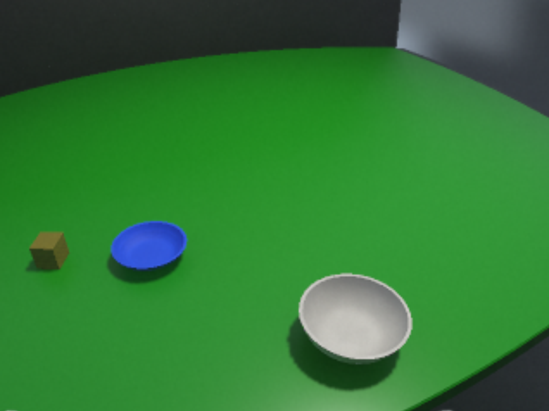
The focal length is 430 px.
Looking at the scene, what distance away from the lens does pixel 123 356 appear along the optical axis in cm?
32.5

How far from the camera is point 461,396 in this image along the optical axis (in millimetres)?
1195

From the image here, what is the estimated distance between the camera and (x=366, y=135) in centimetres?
74.1

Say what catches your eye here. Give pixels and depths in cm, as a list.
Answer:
- cube [49, 251]: 39.8 cm
- bowl [149, 246]: 44.7 cm

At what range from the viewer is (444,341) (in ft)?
1.170

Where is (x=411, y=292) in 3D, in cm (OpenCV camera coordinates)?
(14.0, 8.4, 40.9)

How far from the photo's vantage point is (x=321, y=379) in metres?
0.319

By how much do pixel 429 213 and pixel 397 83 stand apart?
0.632m

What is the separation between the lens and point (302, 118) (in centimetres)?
79.4

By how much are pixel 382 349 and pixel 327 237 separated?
0.556ft

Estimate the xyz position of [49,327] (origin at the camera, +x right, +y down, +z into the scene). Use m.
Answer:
(-0.209, 0.109, 0.345)

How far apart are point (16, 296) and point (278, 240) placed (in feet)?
0.956

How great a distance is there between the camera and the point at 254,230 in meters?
0.485

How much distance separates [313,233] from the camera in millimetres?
484
